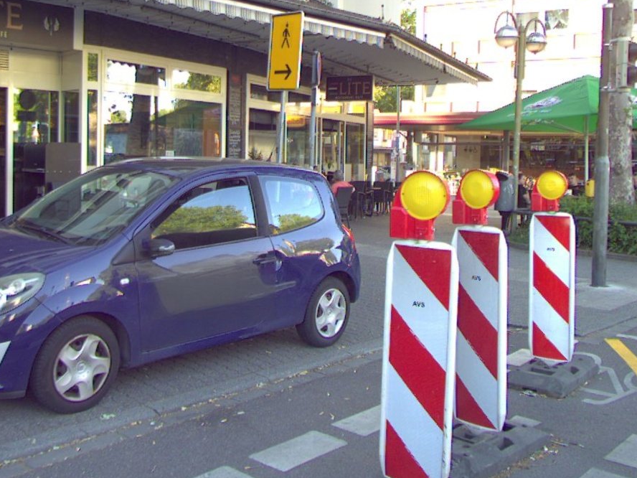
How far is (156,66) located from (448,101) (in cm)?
2478

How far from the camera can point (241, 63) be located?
13836 millimetres

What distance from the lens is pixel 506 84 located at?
3378 cm

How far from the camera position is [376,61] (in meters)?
17.2

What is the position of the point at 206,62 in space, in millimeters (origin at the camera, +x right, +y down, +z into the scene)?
(-2063, -3118, 12714)

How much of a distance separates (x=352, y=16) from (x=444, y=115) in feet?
72.3

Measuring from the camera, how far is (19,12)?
371 inches

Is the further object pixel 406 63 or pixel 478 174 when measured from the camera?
pixel 478 174

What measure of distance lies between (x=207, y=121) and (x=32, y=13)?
447 centimetres

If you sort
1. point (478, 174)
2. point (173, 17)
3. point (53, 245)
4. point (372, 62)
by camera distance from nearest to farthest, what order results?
point (53, 245) < point (173, 17) < point (372, 62) < point (478, 174)

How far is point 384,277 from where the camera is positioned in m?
9.11

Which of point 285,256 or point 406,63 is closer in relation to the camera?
point 285,256

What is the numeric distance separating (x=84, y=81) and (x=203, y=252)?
6.57 m

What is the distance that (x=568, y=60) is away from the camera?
108 ft

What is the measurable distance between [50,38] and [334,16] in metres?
4.61

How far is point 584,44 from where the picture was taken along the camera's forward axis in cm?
3242

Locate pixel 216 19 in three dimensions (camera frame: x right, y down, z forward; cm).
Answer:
(-169, -349, 1141)

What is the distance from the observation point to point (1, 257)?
164 inches

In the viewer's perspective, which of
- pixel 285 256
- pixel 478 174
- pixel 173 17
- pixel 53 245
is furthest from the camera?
pixel 478 174

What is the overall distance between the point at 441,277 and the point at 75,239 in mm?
5642

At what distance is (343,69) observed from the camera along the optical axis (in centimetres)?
1839

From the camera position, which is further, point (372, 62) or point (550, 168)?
point (550, 168)

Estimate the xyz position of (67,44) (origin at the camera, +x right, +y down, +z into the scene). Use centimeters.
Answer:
(-374, -278, 1004)
